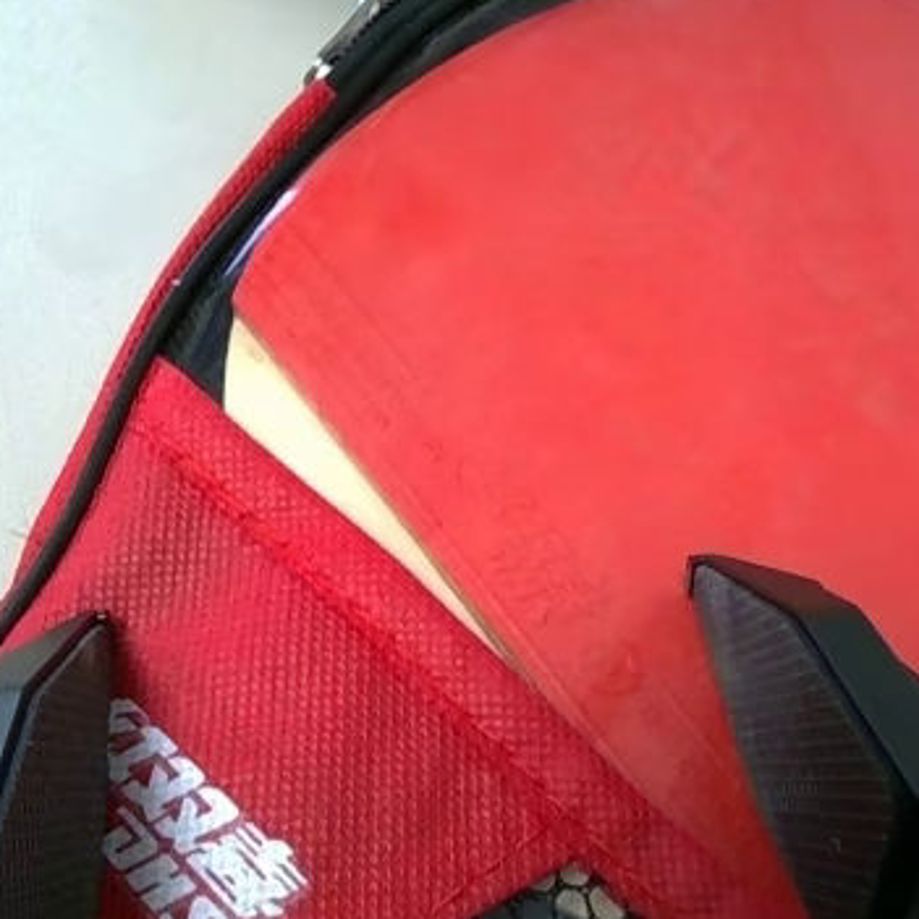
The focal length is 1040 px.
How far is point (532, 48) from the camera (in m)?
0.142
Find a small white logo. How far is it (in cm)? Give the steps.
Location: (202, 870)
Opposite edges: (129, 885), (218, 789)
Size in the image = sqrt((218 - 129)**2 + (885 - 789)**2) = 131 px
True size ~ 1.3 cm
Depth = focal length * true size / size in the image = 1040 * 1.3 / 131 = 10.3 cm
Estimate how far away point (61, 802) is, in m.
0.097
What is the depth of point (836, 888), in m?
0.090
